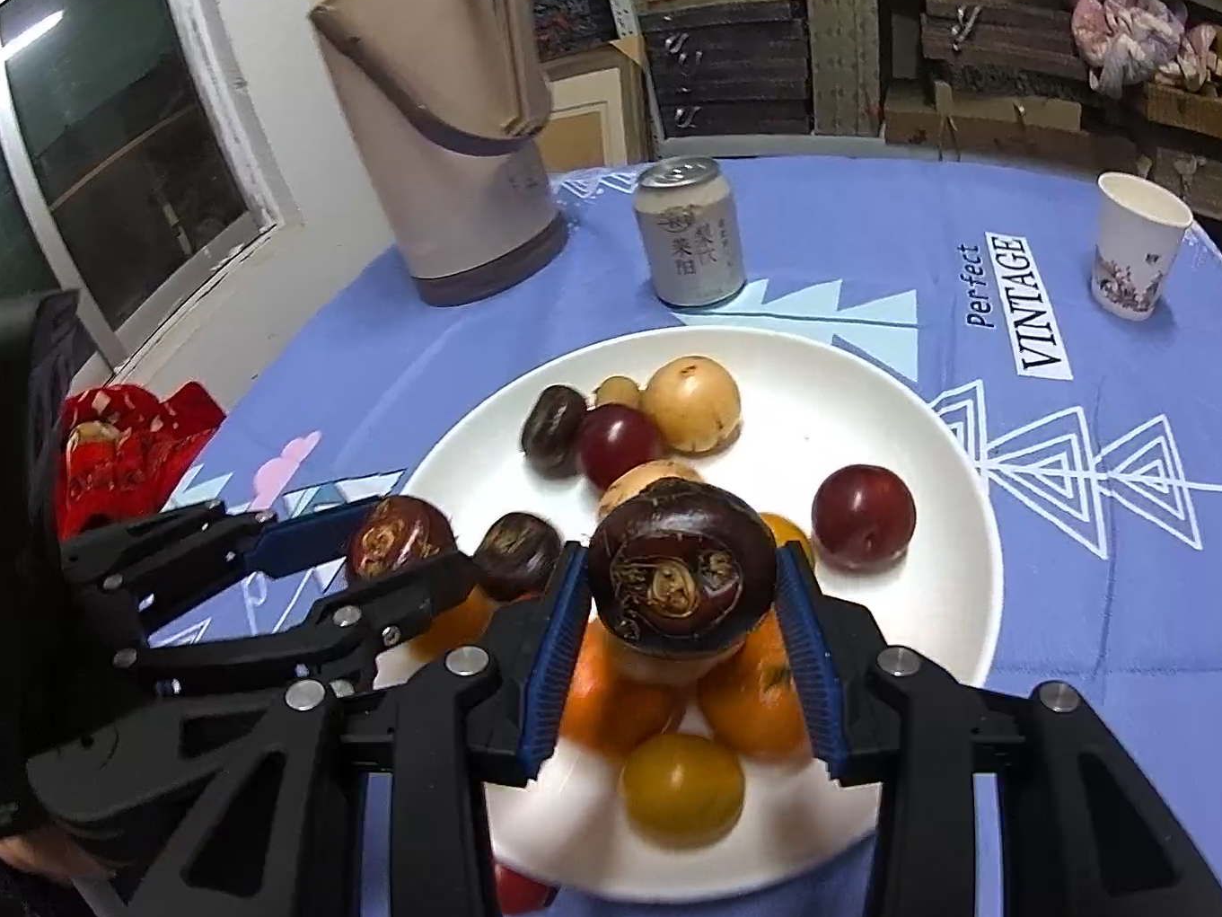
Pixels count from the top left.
the brown chestnut near (681, 560) width, estimated: 1.5 in
farther item, the white plate vs the drink can: the drink can
breadth of the drink can: 2.4 in
farther from viewpoint the brown chestnut near (681, 560) vs the paper cup: the paper cup
the beige thermos jug camera range: 11.5 in
